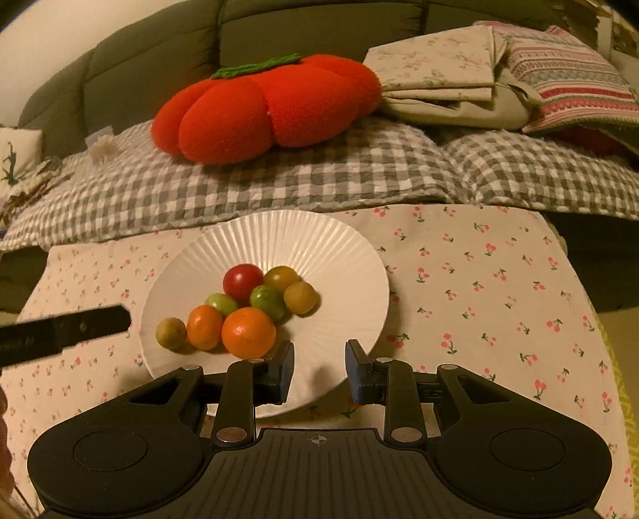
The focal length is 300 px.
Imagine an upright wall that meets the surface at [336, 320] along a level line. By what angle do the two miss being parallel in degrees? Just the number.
61

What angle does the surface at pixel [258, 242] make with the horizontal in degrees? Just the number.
28

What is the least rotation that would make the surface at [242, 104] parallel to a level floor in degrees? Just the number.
36

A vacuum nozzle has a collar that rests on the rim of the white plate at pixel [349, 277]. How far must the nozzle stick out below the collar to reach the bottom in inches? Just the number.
1.4

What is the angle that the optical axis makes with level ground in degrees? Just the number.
44

